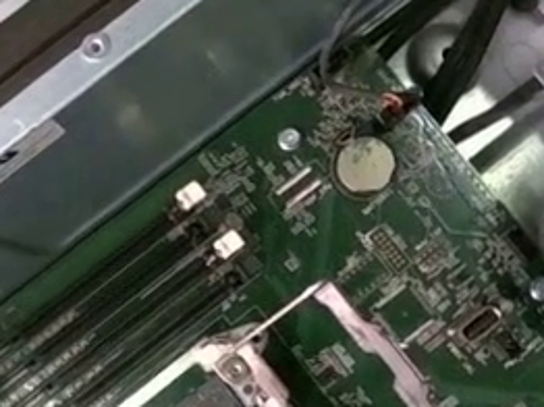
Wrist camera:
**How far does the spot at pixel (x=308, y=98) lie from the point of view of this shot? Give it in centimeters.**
approx. 29 centimetres

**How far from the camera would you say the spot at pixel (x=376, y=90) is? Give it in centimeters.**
approx. 29 centimetres

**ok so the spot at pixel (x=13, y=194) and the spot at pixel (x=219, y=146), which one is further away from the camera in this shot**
the spot at pixel (x=219, y=146)

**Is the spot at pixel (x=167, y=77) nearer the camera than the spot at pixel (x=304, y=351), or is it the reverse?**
the spot at pixel (x=167, y=77)

